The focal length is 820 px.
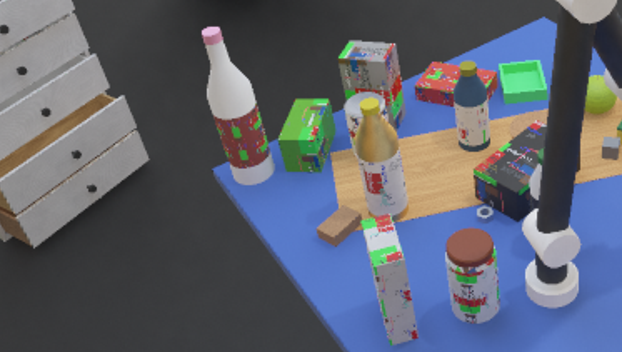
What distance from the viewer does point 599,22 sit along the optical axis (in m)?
0.906

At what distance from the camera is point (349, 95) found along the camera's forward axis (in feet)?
5.060

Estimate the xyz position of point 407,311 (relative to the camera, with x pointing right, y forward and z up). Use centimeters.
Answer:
(13.6, 114.4, -18.7)

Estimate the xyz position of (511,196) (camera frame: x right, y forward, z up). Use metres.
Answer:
(0.320, 1.287, -0.033)

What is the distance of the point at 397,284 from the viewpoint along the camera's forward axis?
1108 mm

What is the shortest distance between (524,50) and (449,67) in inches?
7.46

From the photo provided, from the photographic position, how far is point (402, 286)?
43.76 inches

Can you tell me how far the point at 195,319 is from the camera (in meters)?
2.395

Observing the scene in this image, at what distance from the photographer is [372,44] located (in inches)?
59.38

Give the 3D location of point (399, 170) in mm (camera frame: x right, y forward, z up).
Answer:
(144, 1321, 8)

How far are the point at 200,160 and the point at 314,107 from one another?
4.815 ft

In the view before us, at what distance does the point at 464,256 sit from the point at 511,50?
0.733 m

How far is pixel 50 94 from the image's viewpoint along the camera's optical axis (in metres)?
2.683

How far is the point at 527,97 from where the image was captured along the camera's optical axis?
60.82 inches

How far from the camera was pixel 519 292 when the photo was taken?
47.45 inches
